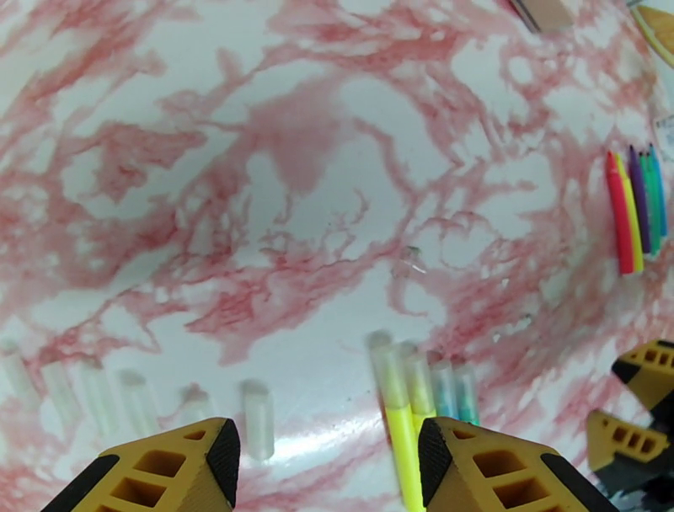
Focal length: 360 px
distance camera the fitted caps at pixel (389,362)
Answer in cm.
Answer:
18.8
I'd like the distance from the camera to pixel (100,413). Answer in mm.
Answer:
158
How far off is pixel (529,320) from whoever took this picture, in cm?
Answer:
22.4
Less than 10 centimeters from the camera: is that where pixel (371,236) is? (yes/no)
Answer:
no
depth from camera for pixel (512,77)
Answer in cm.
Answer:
21.9
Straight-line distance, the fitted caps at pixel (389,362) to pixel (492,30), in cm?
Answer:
26.0
